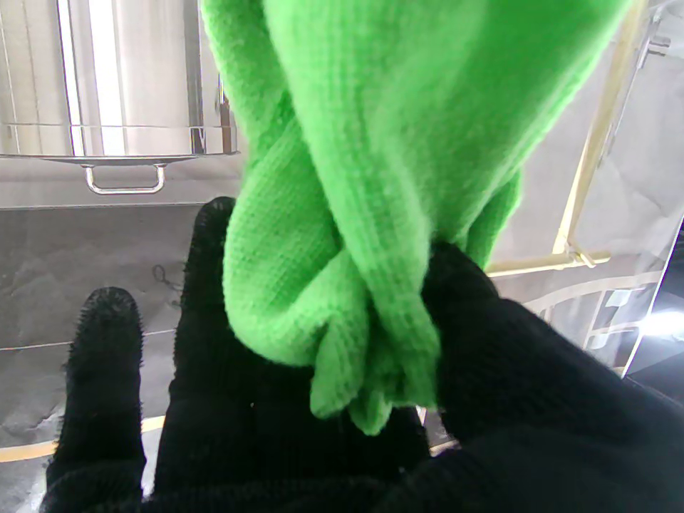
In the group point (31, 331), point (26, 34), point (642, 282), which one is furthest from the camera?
point (642, 282)

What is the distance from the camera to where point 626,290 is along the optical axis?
124.8cm

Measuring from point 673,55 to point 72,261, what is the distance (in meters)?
1.20

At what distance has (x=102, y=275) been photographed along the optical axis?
0.46 m

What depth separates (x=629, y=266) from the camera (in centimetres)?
119.4

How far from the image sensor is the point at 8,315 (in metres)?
0.42

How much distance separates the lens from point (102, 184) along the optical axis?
1.427 ft

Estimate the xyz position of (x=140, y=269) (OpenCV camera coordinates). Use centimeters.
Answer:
(-26.1, 1.7, 47.4)

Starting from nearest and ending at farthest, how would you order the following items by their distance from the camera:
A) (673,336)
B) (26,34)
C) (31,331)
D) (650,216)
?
(26,34), (31,331), (650,216), (673,336)

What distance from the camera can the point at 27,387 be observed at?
443 millimetres

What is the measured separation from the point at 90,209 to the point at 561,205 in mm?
876

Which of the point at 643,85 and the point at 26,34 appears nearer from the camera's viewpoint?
the point at 26,34

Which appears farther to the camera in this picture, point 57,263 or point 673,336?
point 673,336

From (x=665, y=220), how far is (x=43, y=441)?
1470mm

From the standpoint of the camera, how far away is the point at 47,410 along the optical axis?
458 mm

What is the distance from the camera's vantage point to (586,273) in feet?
3.67

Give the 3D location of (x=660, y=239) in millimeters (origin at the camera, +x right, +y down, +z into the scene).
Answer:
(866, -48, 1181)

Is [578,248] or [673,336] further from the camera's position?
[673,336]

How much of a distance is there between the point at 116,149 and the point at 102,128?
0.088 feet

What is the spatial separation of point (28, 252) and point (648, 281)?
1536 millimetres

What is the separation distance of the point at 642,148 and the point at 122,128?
1095mm

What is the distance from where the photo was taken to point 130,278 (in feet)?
1.54

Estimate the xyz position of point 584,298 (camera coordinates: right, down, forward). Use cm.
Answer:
(65.8, 11.7, 115.7)
